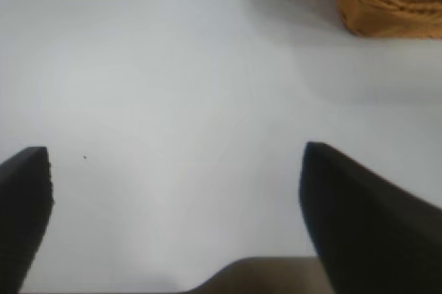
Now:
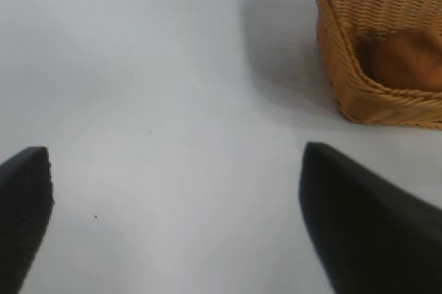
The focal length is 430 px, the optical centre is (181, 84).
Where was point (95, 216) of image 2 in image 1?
[82, 158]
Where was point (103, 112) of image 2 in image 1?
[81, 41]
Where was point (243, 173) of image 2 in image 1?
[238, 101]
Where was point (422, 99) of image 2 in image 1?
[441, 14]
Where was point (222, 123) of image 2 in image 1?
[214, 45]
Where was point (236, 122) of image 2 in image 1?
[230, 43]
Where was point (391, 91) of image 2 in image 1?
[407, 6]
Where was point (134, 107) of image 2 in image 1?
[115, 32]
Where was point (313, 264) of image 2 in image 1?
hidden
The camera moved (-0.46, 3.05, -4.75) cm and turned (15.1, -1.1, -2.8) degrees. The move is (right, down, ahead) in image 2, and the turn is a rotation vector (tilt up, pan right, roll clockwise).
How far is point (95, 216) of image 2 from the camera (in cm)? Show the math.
Same point in image 1: (82, 158)
Lens distortion: small
Corrected for the turn = (82, 158) rotated by (-15.1, 1.1, 2.8) degrees = (76, 277)
Disparity in y = 277 − 216 = 61 px
Pixels from centre = 277 − 84 = 193 px
Depth = (focal length × move down − pixels from centre × move ahead) ÷ disparity = (430 × 3.05 − 193 × (-4.75)) ÷ 61 = (1311.5 − (-916.75)) ÷ 61 = 2228.25 ÷ 61 = 36.5 cm
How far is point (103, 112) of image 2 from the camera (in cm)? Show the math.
Same point in image 1: (81, 41)
Lens distortion: small
Corrected for the turn = (81, 41) rotated by (-15.1, 1.1, 2.8) degrees = (88, 150)
Disparity in y = 150 − 112 = 38 px
Pixels from centre = 150 − 84 = 66 px
Depth = (focal length × move down − pixels from centre × move ahead) ÷ disparity = (430 × 3.05 − 66 × (-4.75)) ÷ 38 = (1311.5 − (-313.5)) ÷ 38 = 1625 ÷ 38 = 42.8 cm
